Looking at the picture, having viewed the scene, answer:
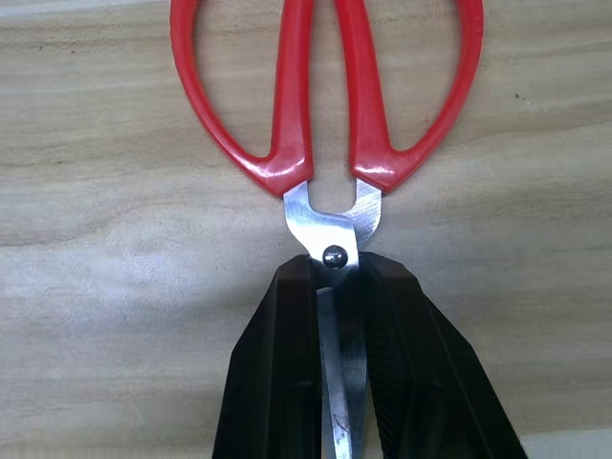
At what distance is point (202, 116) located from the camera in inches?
4.04

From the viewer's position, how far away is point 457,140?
0.108 m

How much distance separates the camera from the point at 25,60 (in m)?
0.111

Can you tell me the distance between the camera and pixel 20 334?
0.105m

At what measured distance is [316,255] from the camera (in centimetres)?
9.5

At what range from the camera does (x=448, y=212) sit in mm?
107

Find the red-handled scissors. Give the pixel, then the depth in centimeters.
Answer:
(293,115), 10.1 centimeters

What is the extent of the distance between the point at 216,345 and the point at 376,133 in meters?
0.073

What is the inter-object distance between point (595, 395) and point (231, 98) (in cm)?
13.1

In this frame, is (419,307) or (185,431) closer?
(419,307)

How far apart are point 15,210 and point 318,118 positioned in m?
0.092

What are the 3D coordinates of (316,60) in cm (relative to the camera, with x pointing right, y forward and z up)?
(0.3, 10.9, 5.0)

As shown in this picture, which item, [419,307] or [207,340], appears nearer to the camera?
[419,307]

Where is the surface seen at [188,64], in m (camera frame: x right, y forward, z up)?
(-0.033, 0.104, 0.047)

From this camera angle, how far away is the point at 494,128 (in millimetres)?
109

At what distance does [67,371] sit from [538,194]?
0.142 m

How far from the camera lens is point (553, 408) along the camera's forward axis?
102mm
